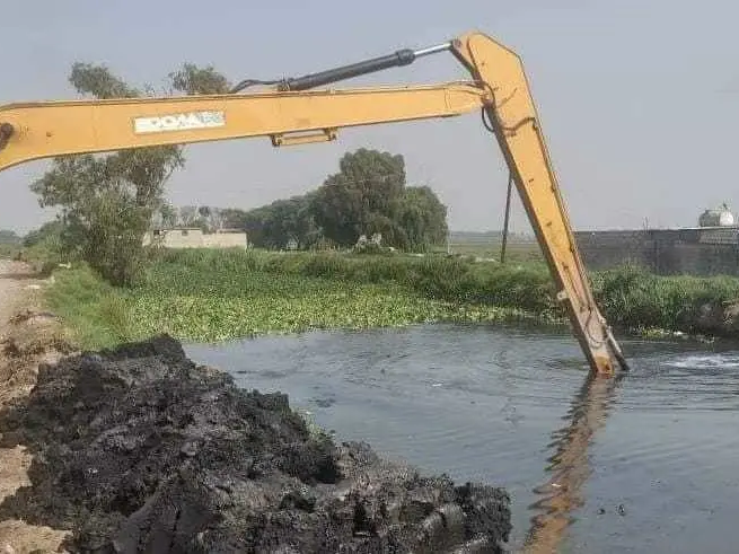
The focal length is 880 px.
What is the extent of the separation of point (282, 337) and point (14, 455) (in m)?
12.9

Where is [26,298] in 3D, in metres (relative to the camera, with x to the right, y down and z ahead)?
(-9.62, 0.60, 24.88)

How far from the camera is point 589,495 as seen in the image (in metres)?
8.45

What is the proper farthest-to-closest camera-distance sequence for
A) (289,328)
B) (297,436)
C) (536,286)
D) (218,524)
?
(536,286) > (289,328) > (297,436) > (218,524)

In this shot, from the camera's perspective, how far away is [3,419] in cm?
925

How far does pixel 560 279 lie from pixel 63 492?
8.51m

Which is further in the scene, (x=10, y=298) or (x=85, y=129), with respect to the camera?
(x=10, y=298)

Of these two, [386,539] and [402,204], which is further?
[402,204]

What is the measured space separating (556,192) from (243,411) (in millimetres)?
7113

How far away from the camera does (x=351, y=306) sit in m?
27.1

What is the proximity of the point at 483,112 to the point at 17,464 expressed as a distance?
27.0 ft

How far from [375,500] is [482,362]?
11422 mm

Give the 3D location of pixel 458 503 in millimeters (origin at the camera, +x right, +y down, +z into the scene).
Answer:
(626, 1592, 6183)

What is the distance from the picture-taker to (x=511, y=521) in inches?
300

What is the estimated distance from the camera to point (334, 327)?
75.7 feet

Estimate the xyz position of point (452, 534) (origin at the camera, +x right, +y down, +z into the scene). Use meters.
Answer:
(0.56, 1.72, 5.88)

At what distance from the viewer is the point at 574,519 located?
7767 mm

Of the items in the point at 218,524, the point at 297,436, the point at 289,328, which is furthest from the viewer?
the point at 289,328

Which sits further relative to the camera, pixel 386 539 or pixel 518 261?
pixel 518 261

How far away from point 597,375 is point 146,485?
927 cm

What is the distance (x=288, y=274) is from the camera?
146 ft

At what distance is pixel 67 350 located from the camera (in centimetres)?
1303

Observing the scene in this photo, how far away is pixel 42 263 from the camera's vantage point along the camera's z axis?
1744 inches
